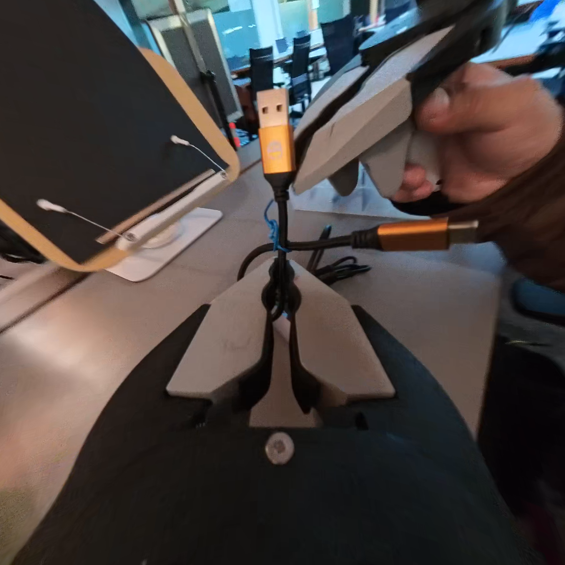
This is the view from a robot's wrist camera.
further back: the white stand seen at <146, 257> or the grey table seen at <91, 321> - the white stand
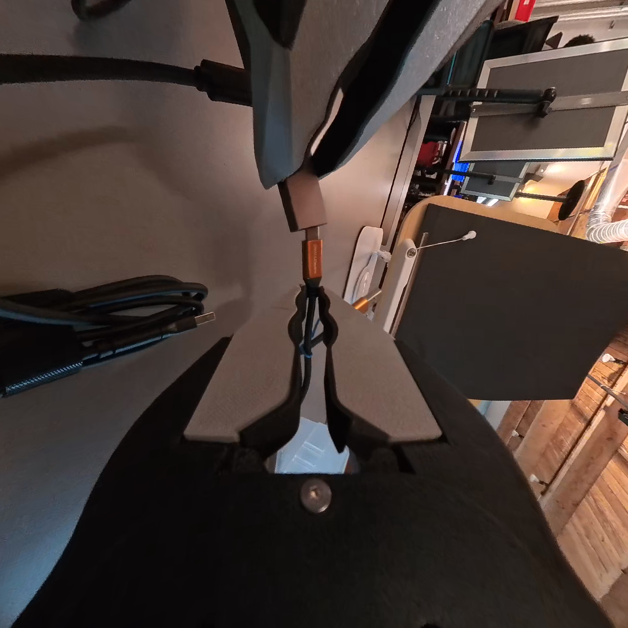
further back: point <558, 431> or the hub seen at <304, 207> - point <558, 431>
